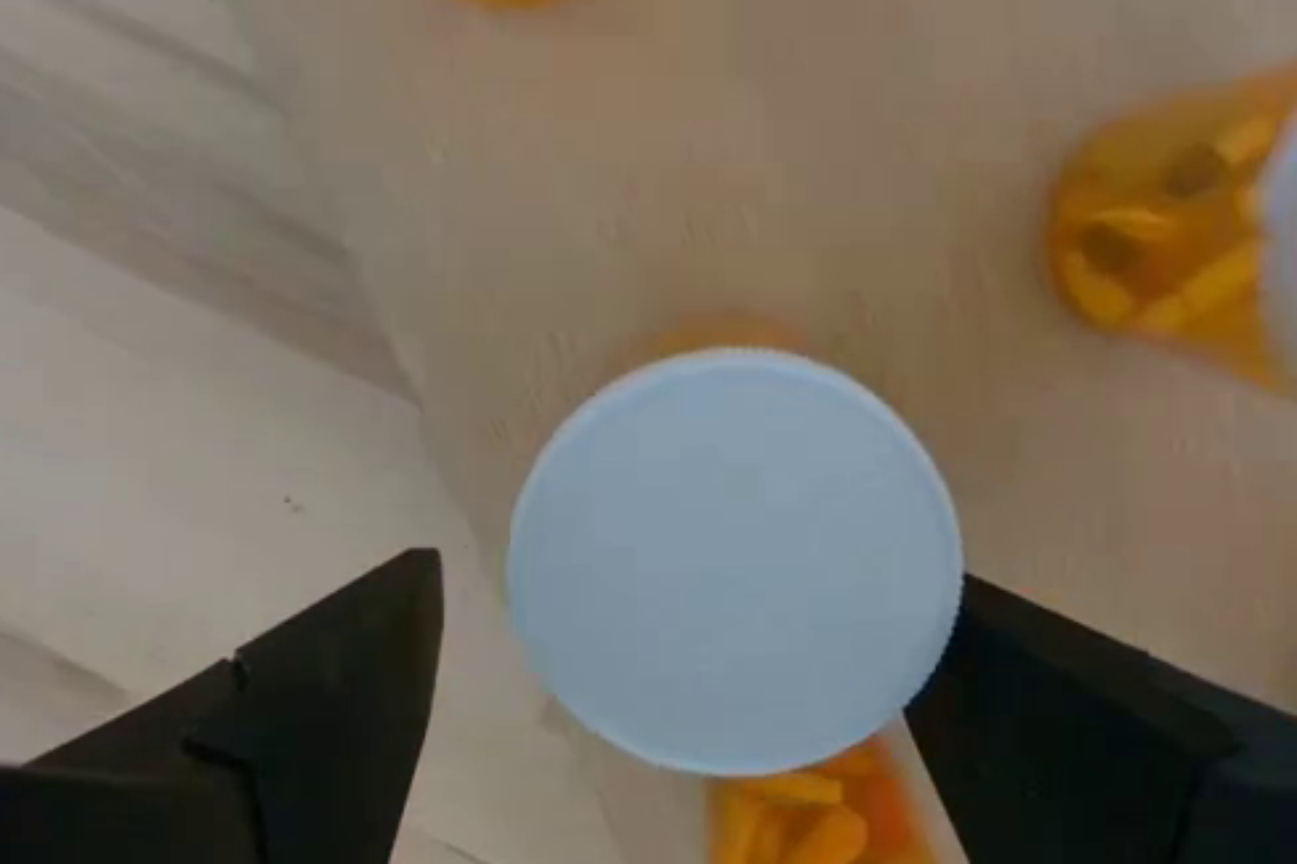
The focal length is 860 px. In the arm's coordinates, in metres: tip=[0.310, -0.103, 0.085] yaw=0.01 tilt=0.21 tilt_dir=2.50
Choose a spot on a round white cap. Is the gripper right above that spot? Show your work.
Round white cap: at (734, 559)
Spot straight below the gripper: (669, 579)
Offset right in the picture ≈ 0.008 m
Offset up in the picture ≈ 0.014 m
Picture right, in the arm's axes = (cos(yaw), sin(yaw)) = (cos(0.01), sin(0.01)) = (1.000, 0.010)
Picture up, in the arm's axes = (-sin(yaw), cos(yaw)) = (-0.010, 1.000)
Move = offset right × picture right + offset up × picture up = 0.008 × (1.000, 0.010) + 0.014 × (-0.010, 1.000) = (0.008, 0.014) m
Goal = tip + move = (0.310, -0.103) + (0.008, 0.014) = (0.318, -0.089) m
Length of the move = √(0.008² + 0.014²) = 0.016 m
Lined up (within 0.02 m)? 0.016 < 0.02, so yes
